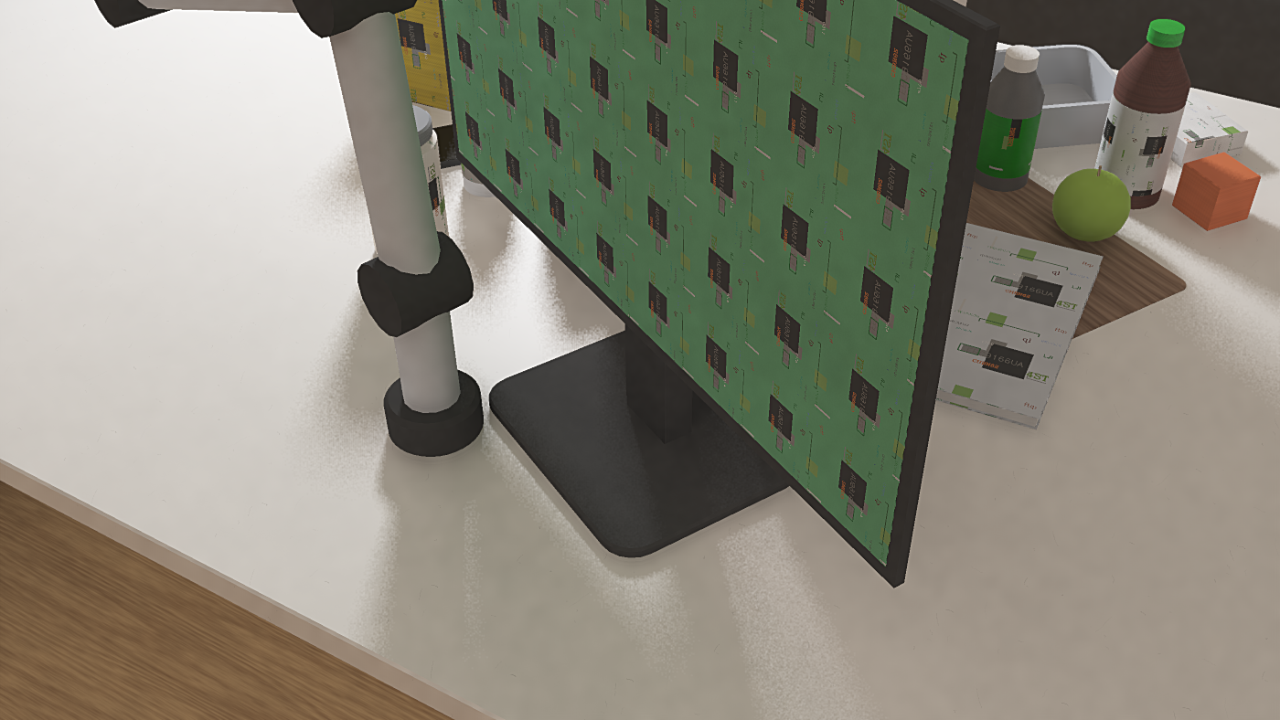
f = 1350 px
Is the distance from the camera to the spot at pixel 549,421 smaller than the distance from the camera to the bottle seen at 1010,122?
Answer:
Yes
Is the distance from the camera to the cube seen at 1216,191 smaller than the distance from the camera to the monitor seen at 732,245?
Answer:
No
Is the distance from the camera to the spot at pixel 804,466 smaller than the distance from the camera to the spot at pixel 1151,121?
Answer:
Yes
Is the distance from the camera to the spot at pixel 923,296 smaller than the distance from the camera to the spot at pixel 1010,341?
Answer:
Yes
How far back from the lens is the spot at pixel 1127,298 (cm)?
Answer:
Around 118.6 centimetres
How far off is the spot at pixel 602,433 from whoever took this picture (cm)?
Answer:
Around 104.7 centimetres
